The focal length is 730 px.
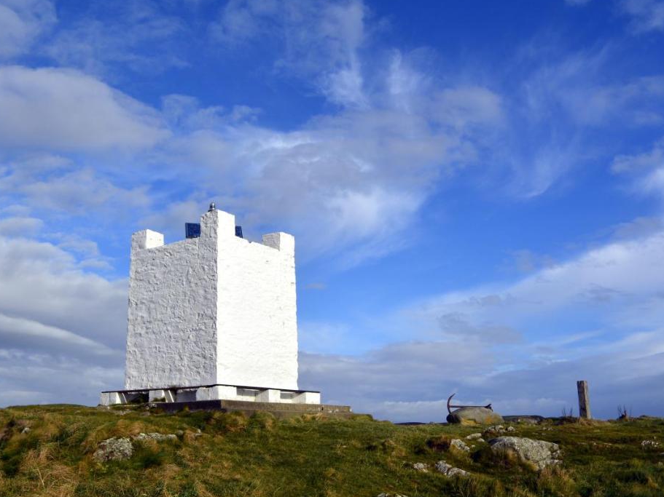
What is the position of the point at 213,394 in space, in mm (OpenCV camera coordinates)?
(-4358, 5347, 26635)

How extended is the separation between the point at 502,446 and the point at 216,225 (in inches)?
550

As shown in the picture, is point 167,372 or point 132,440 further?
point 167,372

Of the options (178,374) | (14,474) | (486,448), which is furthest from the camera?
(178,374)

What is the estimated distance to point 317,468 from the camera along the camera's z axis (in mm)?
19092

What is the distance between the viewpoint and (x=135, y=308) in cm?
3004

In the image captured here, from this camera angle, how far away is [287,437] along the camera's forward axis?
885 inches

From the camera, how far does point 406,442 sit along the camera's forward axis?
21.7 metres

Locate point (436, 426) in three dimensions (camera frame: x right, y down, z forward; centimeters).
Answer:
(394, 675, 2778)

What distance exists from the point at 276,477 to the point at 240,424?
4.86 m

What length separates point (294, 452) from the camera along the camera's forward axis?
20706 millimetres

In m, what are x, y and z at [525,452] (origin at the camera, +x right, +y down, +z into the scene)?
(5.28, 5.59, 20.10)

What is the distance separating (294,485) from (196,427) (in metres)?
6.01

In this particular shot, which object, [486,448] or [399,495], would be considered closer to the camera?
[399,495]

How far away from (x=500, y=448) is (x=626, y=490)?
11.7 ft

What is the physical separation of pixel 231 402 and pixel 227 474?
8268 mm

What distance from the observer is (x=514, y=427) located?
2539 centimetres

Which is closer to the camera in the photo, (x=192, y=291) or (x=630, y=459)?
(x=630, y=459)

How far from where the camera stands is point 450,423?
29537 millimetres

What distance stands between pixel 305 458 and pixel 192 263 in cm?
1119

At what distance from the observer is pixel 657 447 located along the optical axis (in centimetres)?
2151

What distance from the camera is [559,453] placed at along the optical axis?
20483 millimetres

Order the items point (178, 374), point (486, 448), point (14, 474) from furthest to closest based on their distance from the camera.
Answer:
point (178, 374), point (486, 448), point (14, 474)
